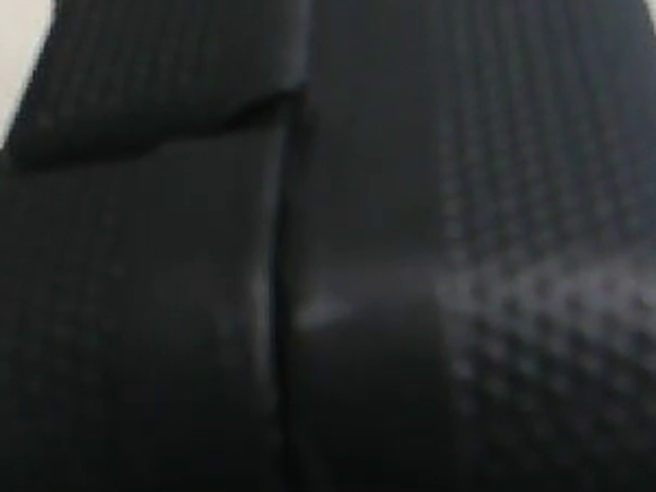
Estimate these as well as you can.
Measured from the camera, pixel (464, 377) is 6.0 cm away.
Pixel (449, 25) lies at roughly 7.7 cm from the camera.
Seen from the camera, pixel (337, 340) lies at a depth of 6.0 cm.
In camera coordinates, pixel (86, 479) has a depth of 6.3 cm.
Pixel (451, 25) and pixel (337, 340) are 2.8 cm apart.
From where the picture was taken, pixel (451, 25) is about 7.7 cm away.
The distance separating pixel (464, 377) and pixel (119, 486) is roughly 2.1 cm.
